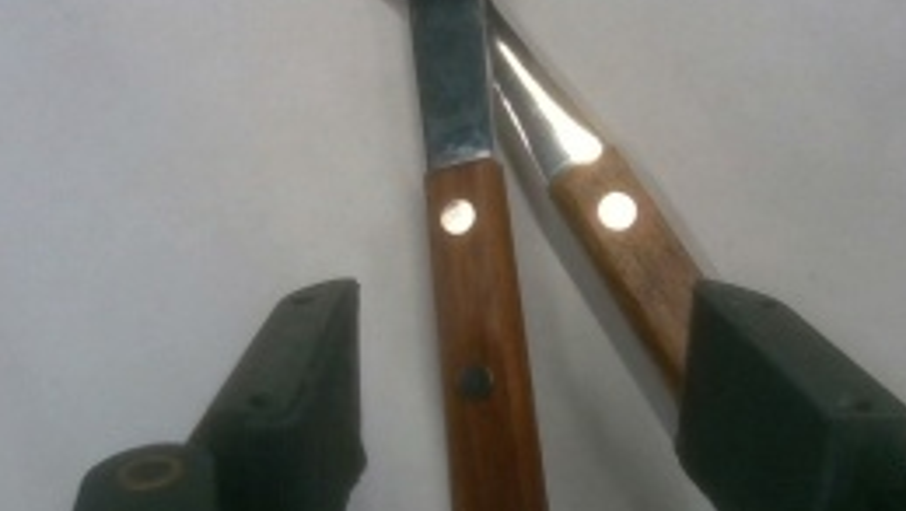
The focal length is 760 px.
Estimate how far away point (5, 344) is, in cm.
14.1
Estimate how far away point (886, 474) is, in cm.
6.7
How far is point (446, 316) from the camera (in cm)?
12.4
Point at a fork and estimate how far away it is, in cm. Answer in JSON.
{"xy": [610, 215], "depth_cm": 12.3}
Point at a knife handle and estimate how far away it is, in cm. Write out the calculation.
Pixel: (498, 498)
Opposite edges: (448, 436), (532, 429)
Apparent span = √((532 - 448)² + (436 - 429)²) = 84 px
Real span ≈ 1.3 cm
Distance = focal length · real span / apparent span = 760 · 1.3 / 84 = 11.8 cm
